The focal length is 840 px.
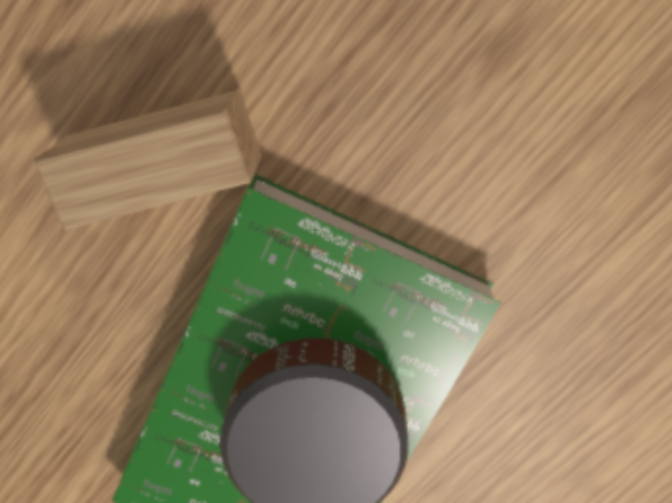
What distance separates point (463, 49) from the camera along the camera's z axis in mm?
365

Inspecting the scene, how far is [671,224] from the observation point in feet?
1.273

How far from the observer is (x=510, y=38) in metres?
0.362

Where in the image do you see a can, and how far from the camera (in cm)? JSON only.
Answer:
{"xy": [314, 431], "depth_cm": 36.4}

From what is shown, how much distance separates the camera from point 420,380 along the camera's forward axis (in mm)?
393

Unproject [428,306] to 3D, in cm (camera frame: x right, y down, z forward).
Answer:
(4.2, 2.5, 38.0)

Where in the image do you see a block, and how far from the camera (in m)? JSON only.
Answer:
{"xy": [149, 161], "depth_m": 0.339}

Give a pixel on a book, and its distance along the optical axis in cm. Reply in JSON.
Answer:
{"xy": [279, 300], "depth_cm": 38.1}

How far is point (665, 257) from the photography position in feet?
1.292

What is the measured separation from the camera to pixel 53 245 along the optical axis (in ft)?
1.314

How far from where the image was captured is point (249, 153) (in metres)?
0.356

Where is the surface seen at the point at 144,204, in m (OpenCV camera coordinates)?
(-0.077, -0.018, 0.345)

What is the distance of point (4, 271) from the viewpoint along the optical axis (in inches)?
15.98
